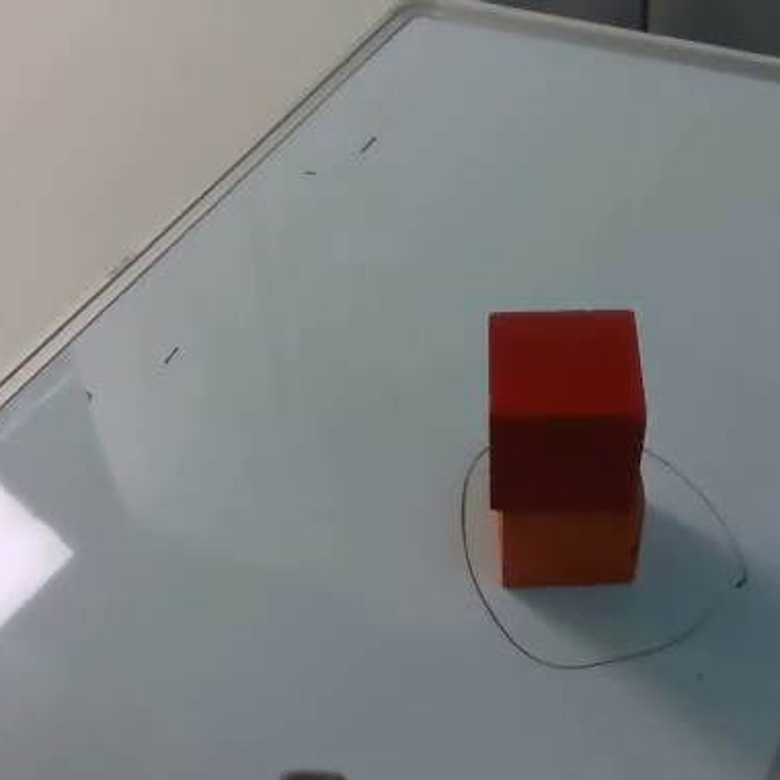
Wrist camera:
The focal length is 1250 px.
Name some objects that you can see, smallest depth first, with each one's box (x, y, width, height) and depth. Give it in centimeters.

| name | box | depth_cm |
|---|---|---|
| red cube | [489, 310, 158, 201] | 40.0 |
| orange cube | [499, 478, 146, 111] | 45.4 |

